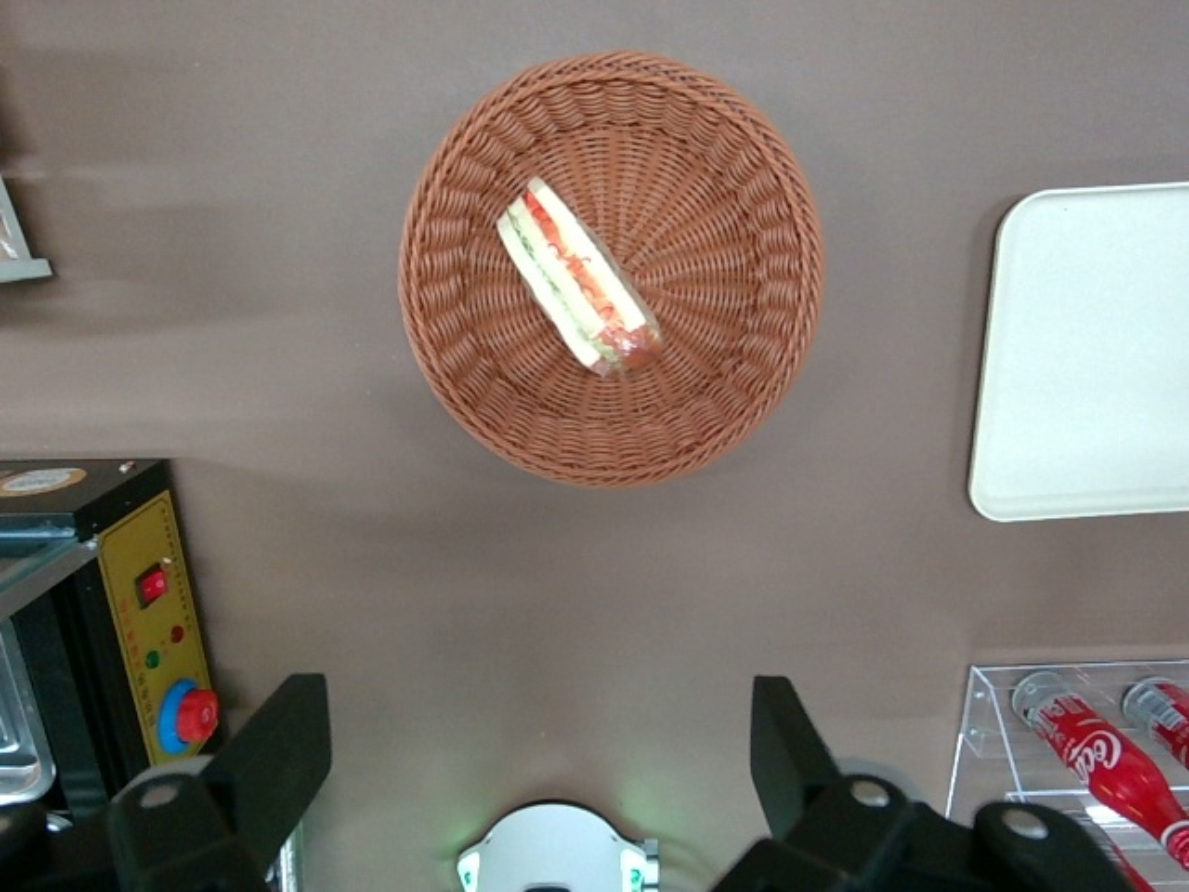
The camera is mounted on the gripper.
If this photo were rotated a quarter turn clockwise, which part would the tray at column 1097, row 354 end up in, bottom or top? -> bottom
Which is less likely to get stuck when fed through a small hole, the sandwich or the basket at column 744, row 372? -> the sandwich
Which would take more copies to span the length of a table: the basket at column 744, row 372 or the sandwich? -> the sandwich
